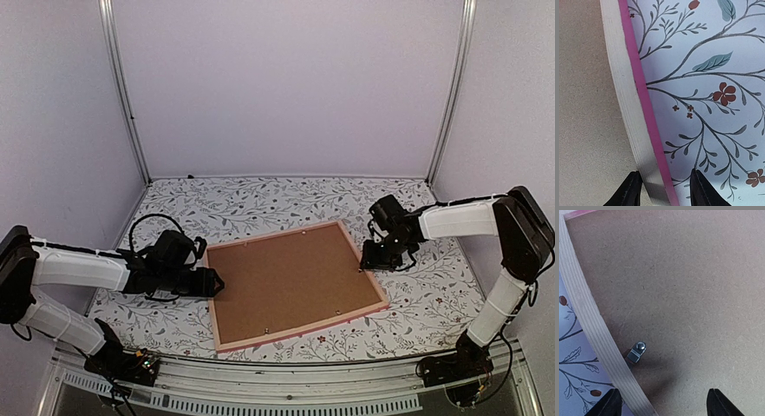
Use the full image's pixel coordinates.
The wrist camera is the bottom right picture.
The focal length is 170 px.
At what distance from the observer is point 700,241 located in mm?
148

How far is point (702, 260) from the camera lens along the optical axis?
14.5 cm

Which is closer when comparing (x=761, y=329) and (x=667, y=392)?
(x=667, y=392)

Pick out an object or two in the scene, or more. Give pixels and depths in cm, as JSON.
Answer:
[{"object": "board", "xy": [704, 297], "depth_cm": 14.1}]

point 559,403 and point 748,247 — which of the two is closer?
point 559,403

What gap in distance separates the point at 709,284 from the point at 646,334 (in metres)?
0.072

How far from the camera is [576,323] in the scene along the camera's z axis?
10.7 centimetres

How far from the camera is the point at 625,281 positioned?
12.1 centimetres

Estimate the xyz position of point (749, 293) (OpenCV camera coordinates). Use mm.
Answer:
(95, -21, 161)

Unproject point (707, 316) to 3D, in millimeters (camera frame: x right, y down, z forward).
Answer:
(39, 3, 139)

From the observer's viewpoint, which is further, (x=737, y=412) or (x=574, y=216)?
(x=574, y=216)

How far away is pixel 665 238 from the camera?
13.6 centimetres

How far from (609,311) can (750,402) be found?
0.174 meters

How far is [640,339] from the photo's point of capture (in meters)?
0.119

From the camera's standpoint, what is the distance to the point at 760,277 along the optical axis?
0.561 feet

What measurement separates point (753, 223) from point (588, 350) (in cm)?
25.2

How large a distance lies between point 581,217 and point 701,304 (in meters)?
0.130

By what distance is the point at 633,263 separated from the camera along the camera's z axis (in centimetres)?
12.4
